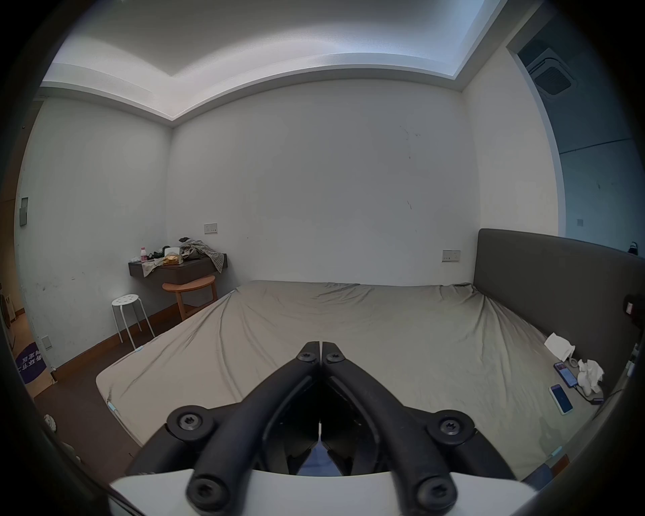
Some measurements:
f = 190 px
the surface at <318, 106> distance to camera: 1.32 m.
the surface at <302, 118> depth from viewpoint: 1.37 m.
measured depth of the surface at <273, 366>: 0.61 m.
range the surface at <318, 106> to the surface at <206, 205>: 1.42 m.
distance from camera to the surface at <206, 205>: 1.65 m.
